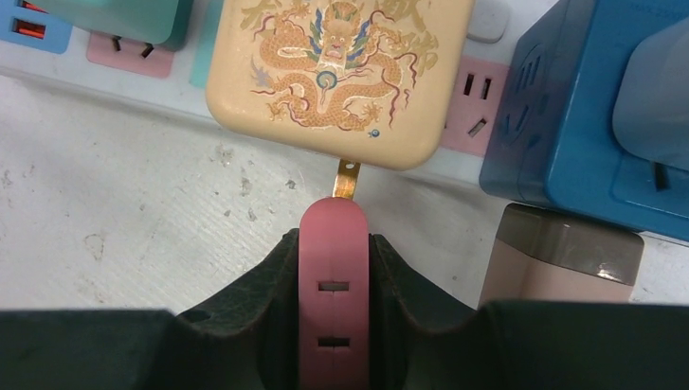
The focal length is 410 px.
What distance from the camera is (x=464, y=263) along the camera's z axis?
17.9 centimetres

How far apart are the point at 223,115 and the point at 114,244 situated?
0.128 m

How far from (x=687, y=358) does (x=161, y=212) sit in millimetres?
190

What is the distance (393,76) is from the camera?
9.1 centimetres

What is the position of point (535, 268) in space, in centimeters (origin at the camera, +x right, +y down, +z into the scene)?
(4.9, 1.9, 10.6)

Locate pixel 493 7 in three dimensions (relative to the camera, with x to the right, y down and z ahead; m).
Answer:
(0.053, -0.067, 0.146)

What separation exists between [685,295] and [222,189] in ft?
0.673

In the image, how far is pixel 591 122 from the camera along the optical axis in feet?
0.290

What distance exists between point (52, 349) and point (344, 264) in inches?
2.81

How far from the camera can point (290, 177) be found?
0.183 meters

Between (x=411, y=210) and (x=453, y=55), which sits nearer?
(x=453, y=55)

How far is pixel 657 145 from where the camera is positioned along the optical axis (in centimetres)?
7.6

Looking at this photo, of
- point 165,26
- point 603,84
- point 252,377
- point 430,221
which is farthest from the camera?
point 430,221

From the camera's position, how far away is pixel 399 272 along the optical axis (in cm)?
10.0

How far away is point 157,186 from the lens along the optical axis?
0.612ft

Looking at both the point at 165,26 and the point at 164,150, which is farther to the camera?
the point at 164,150

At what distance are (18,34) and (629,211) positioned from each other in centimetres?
21.1

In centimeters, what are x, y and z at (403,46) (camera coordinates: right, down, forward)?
(1.3, -3.3, 9.0)

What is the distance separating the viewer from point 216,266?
0.186 m

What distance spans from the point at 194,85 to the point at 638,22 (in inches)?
5.37

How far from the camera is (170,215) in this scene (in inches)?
7.34

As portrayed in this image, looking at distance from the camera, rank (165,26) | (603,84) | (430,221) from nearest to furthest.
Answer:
(603,84), (165,26), (430,221)
